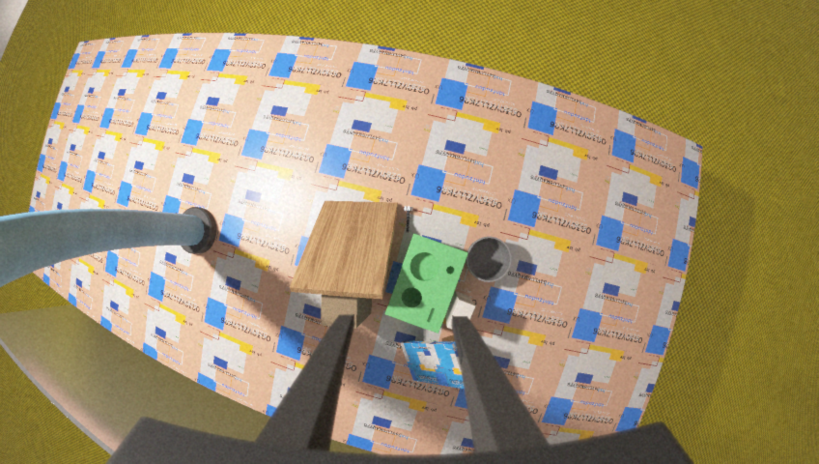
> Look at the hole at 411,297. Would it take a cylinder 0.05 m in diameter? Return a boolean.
false
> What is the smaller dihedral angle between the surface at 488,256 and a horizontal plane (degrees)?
0
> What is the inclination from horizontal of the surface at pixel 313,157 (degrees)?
0
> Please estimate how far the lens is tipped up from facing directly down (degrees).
5
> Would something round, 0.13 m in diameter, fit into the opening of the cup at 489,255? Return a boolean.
false
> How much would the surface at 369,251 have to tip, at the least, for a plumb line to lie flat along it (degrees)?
44
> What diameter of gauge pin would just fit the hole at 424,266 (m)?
0.04
